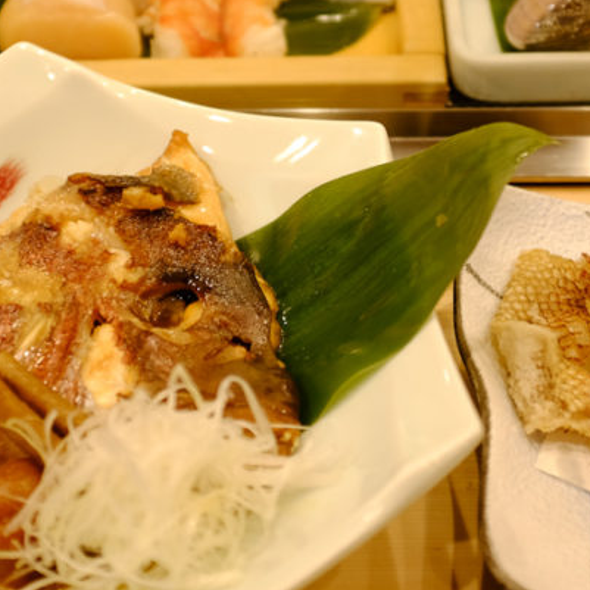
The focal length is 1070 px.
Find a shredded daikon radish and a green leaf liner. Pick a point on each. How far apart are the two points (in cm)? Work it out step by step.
Shredded daikon radish: pixel (150, 498), depth ≈ 24.8 cm
Green leaf liner: pixel (380, 255), depth ≈ 29.4 cm
Gap across the image ≈ 7.9 cm
Depth gap = 29.4 - 24.8 = 4.6 cm
Straight-line distance = √(gap across the image² + depth gap²) = √(7.9² + 4.6²) = 9.1 cm
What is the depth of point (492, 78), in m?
0.411
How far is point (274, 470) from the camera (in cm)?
25.7
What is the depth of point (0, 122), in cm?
32.7
